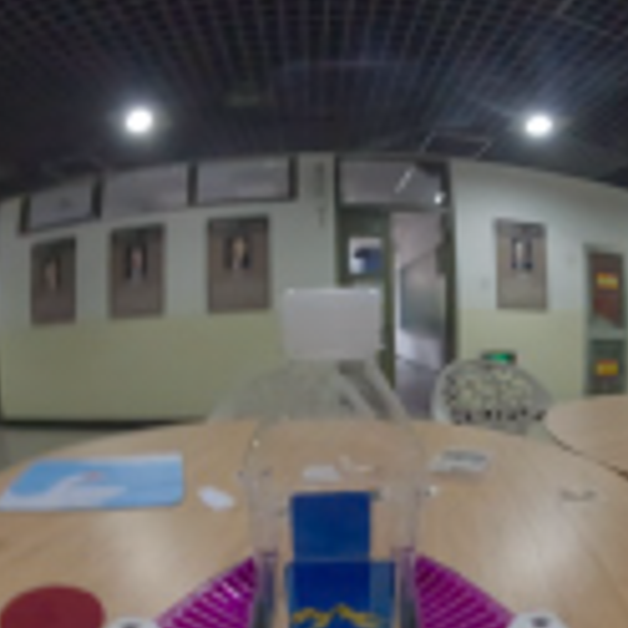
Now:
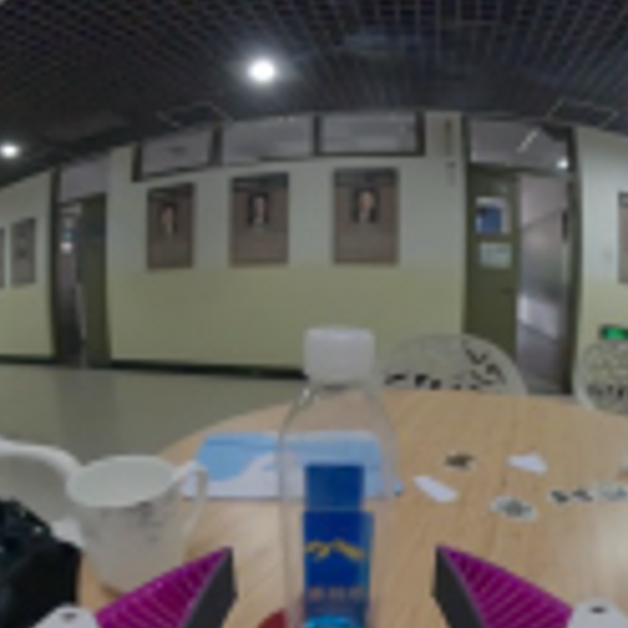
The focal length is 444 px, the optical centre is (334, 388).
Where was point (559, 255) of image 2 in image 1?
[436, 288]
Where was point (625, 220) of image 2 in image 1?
[502, 247]
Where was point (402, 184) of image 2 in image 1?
[274, 230]
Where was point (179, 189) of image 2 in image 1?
[62, 244]
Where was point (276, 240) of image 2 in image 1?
[152, 291]
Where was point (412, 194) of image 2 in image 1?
[284, 239]
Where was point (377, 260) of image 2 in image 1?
[250, 306]
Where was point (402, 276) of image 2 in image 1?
[275, 320]
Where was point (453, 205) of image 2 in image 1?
[324, 247]
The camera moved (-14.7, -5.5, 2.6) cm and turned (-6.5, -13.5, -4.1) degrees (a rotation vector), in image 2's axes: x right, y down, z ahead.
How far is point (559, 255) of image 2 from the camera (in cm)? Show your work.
Same point in image 1: (436, 288)
Lens distortion: too large to triangulate
Depth ≈ 379.2 cm
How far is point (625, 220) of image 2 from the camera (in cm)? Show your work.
Same point in image 1: (502, 247)
Lens distortion: too large to triangulate
Depth ≈ 344.2 cm
